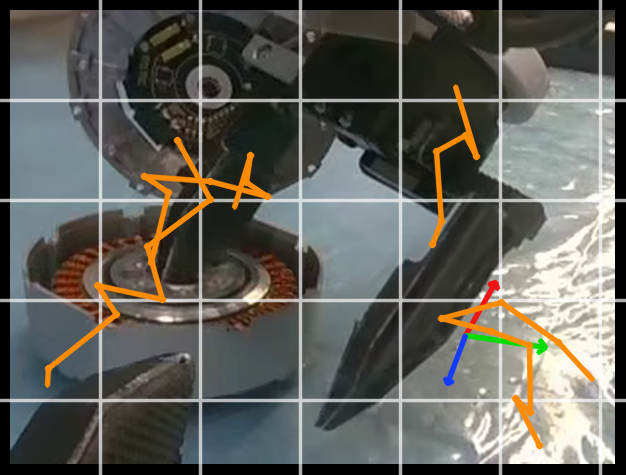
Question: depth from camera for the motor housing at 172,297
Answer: 23.7 centimetres

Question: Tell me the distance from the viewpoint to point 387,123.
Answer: 20.9 centimetres

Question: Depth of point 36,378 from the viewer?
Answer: 24.6 centimetres

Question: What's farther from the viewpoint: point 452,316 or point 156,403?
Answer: point 452,316

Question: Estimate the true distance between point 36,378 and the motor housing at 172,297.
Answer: 5.2 centimetres

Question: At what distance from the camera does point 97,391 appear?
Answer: 8.5 centimetres

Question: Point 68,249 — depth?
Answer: 26.3 centimetres

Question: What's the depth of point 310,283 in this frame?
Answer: 26.1 centimetres

